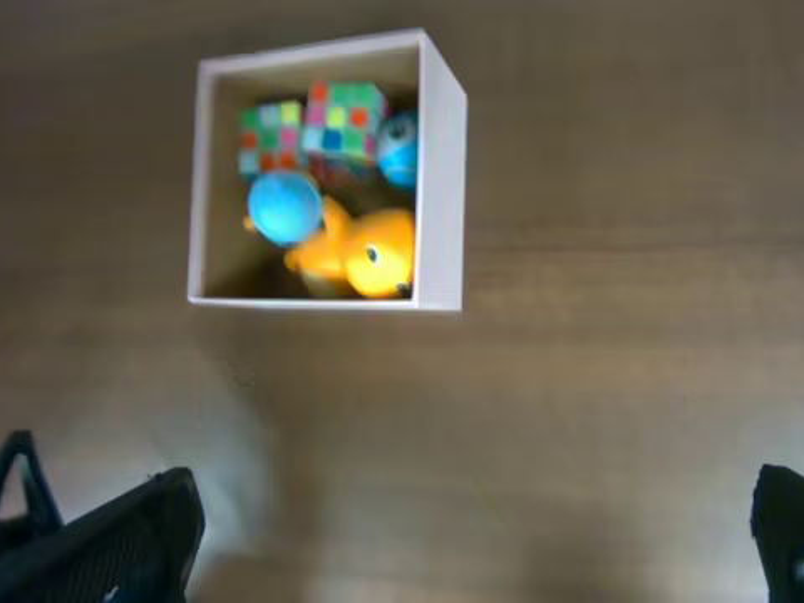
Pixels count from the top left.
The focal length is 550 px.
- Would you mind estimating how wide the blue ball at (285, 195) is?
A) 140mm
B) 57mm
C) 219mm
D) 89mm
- B) 57mm
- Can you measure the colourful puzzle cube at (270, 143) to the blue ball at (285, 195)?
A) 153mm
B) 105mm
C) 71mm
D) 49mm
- C) 71mm
